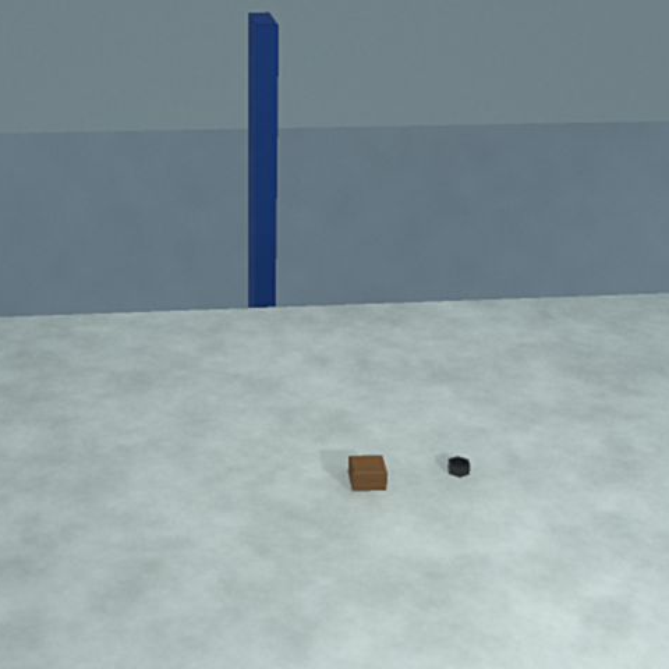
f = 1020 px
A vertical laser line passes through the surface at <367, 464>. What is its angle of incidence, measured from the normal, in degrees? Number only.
1
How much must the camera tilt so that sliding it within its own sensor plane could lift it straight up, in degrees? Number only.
25
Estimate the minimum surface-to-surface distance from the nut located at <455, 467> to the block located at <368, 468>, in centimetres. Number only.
6.2
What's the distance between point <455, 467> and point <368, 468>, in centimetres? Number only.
8.5
